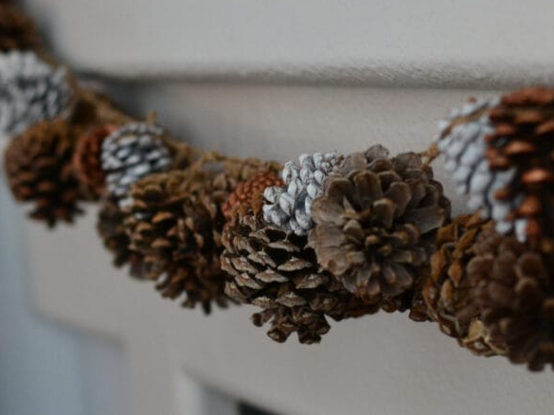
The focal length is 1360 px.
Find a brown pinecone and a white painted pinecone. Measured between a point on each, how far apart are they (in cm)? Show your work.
Brown pinecone: pixel (539, 156), depth ~ 45.7 cm
White painted pinecone: pixel (476, 165), depth ~ 46.5 cm
Offset in the image plane ~ 2.0 cm
Depth offset = 46.5 - 45.7 = 0.8 cm
Total distance = sqrt(offset in the image plane**2 + depth offset**2) = sqrt(2.0**2 + 0.8**2) = 2.2 cm
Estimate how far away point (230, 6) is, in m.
0.653
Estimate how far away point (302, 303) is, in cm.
53.7
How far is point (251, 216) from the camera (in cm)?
54.9
